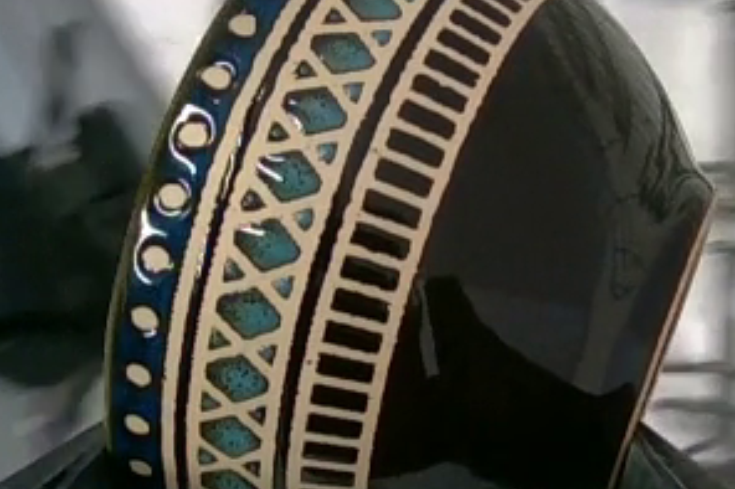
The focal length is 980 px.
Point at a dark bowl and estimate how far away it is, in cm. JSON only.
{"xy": [415, 242], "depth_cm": 10.9}
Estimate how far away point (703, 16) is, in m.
0.346
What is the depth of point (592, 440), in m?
0.128
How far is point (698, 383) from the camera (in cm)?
34.6
